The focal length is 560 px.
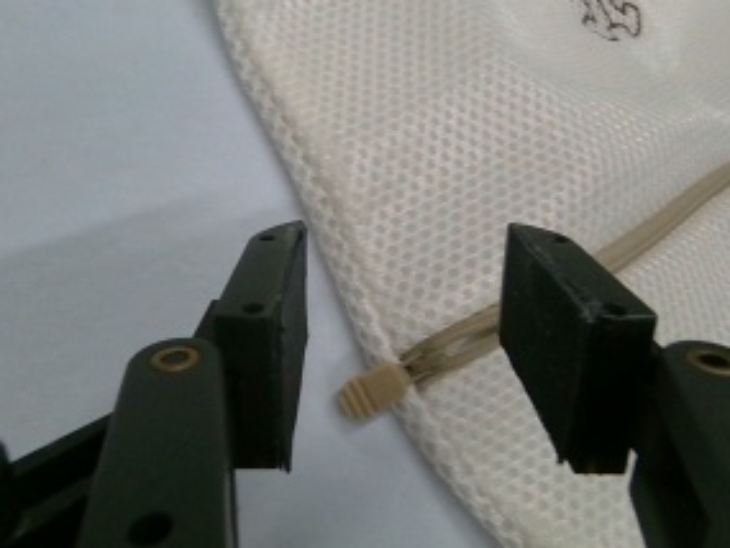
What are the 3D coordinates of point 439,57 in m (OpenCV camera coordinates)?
(0.027, -0.078, 0.198)

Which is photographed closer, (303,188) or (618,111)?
(303,188)

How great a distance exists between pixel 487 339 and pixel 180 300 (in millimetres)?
89

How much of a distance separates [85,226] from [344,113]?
0.09 m

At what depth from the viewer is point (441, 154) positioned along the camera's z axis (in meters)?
0.18

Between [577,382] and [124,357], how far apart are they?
0.329ft

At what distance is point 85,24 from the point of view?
0.15 metres

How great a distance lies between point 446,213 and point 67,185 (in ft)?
0.36

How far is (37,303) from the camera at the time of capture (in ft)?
0.41

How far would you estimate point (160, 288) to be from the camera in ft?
0.45

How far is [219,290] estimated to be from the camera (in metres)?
0.14

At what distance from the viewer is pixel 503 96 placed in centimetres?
20.4

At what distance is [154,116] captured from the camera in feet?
0.49

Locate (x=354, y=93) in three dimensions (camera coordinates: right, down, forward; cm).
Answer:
(-0.3, -5.9, 18.1)

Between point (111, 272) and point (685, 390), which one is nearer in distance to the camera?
point (685, 390)

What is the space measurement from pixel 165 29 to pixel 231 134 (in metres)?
0.04

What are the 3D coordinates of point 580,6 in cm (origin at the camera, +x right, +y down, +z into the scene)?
(9.9, -12.4, 25.5)

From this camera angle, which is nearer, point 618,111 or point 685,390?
point 685,390

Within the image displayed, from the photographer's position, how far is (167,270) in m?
0.14

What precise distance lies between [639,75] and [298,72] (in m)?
0.17

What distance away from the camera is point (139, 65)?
15.3cm

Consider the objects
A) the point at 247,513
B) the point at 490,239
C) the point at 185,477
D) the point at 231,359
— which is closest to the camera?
the point at 185,477

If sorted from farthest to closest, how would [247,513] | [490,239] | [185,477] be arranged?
[490,239] > [247,513] > [185,477]
